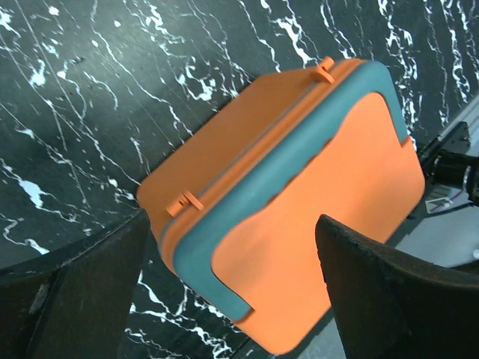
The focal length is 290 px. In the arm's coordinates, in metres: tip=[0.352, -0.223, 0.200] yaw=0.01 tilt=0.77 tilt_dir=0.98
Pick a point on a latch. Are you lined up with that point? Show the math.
Latch: at (185, 198)
Spot straight below the gripper: (196, 193)
Error right in the image ≈ -0.006 m
Error up in the image ≈ -0.003 m
Image right, in the arm's axes = (cos(yaw), sin(yaw)) = (cos(0.01), sin(0.01)) = (1.000, 0.010)
Image up, in the arm's axes = (-sin(yaw), cos(yaw)) = (-0.010, 1.000)
Move = error right × image right + error up × image up = -0.006 × (1.000, 0.010) + (-0.003) × (-0.010, 1.000) = (-0.006, -0.003) m
Goal = tip + move = (0.352, -0.223) + (-0.006, -0.003) = (0.346, -0.226) m
Distance to move = √((-0.006)² + (-0.003)²) = 0.007 m
Lined up (within 0.02 m)? 0.007 < 0.02, so yes
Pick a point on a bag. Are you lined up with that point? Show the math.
Bag: at (311, 142)
Spot straight below the gripper: (196, 193)
Error right in the image ≈ 0.074 m
Error up in the image ≈ 0.031 m
Image right, in the arm's axes = (cos(yaw), sin(yaw)) = (cos(0.01), sin(0.01)) = (1.000, 0.010)
Image up, in the arm's axes = (-sin(yaw), cos(yaw)) = (-0.010, 1.000)
Move = error right × image right + error up × image up = 0.074 × (1.000, 0.010) + 0.031 × (-0.010, 1.000) = (0.074, 0.032) m
Goal = tip + move = (0.352, -0.223) + (0.074, 0.032) = (0.426, -0.191) m
Distance to move = √(0.074² + 0.032²) = 0.081 m
Lined up (within 0.02 m)? 0.081 ≥ 0.02, so no
